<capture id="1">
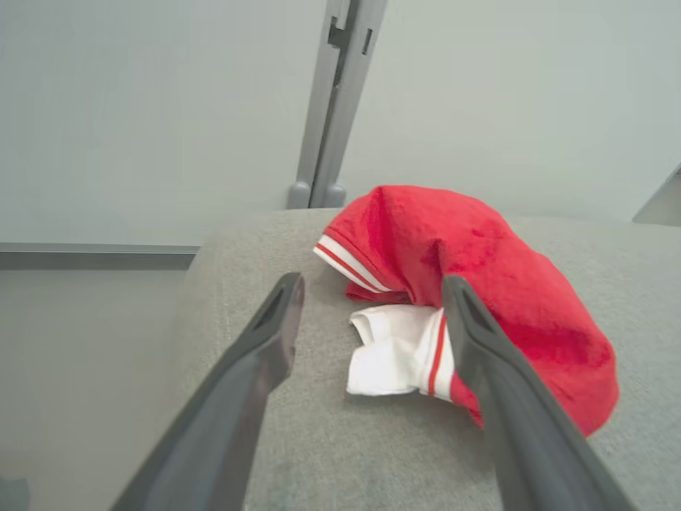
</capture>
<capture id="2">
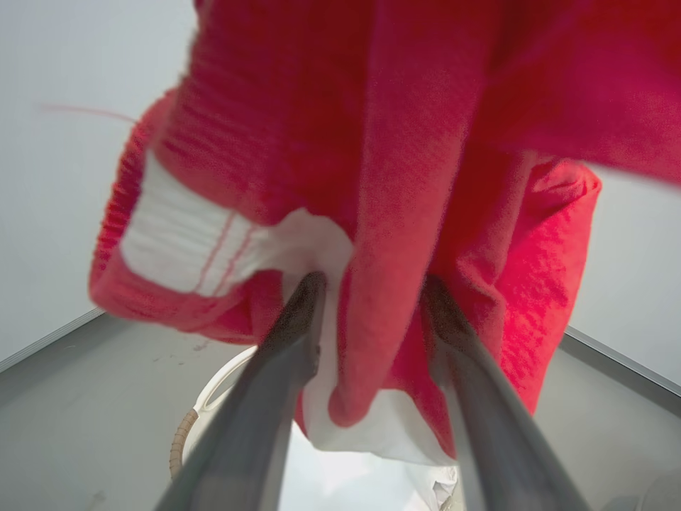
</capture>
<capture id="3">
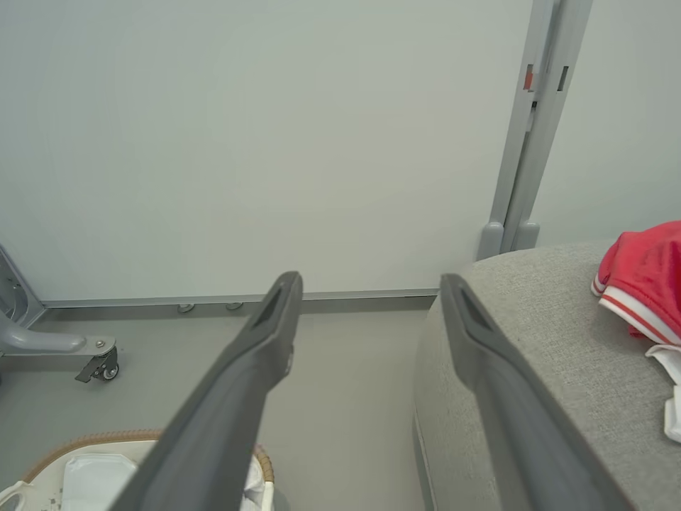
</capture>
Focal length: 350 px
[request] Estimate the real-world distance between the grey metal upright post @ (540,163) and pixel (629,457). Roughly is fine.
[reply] 50 cm
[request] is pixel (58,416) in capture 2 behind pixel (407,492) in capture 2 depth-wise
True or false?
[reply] True
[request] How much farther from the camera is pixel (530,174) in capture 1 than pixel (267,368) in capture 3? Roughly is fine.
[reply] 70 cm
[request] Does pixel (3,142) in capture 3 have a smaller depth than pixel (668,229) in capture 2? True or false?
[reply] False
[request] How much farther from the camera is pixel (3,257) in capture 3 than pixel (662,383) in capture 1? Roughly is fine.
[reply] 41 cm
